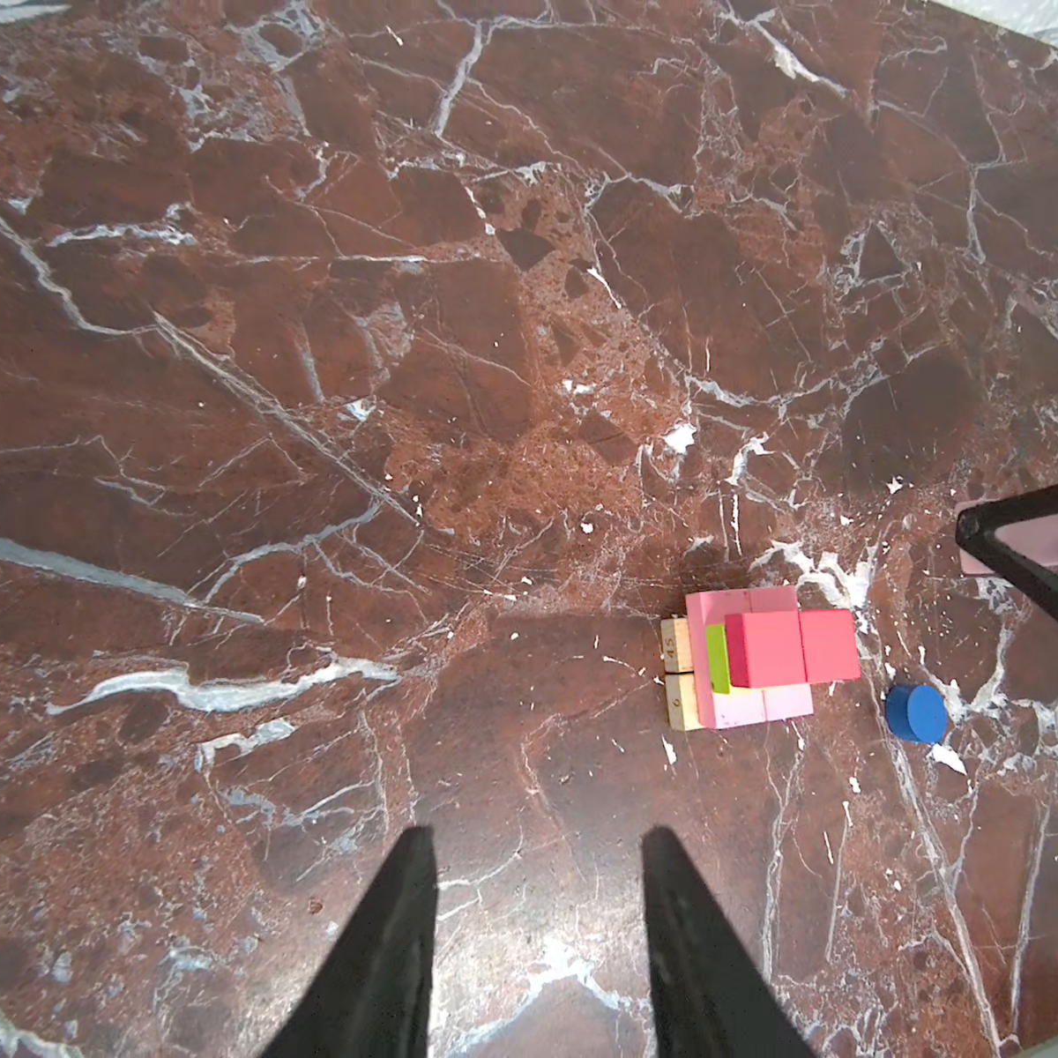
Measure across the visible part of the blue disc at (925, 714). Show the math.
Physical span ≈ 3.6 cm
Opposite edges: (886, 713), (949, 715)
Apparent span = √((949 - 886)² + (715 - 713)²) = 63 px
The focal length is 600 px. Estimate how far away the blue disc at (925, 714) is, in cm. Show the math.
Distance = focal length · physical span / apparent span = 600 · 3.6 / 63 = 34.3 cm
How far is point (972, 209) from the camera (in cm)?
46.6
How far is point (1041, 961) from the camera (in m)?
0.353
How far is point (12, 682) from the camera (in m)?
0.221
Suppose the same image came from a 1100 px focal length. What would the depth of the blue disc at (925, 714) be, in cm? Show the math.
Distance = focal length · physical span / apparent span = 1100 · 3.6 / 63 = 62.9 cm
